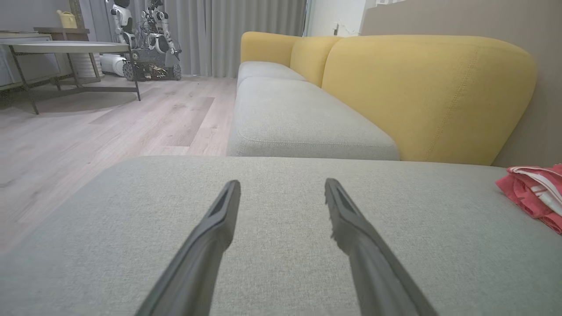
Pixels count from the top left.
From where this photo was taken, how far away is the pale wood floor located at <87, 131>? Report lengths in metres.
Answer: 1.29 meters
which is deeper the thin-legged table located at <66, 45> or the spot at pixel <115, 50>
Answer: the spot at pixel <115, 50>
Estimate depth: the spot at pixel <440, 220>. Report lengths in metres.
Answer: 0.31 meters
